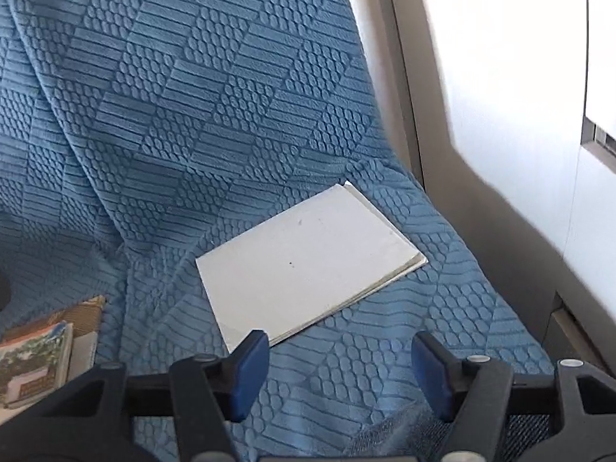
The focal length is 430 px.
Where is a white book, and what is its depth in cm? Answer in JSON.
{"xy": [327, 252], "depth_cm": 42.9}
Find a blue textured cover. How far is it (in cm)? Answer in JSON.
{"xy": [110, 78], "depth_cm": 39.8}
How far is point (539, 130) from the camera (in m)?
0.36
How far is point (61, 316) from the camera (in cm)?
45.0
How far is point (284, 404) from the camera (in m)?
0.31
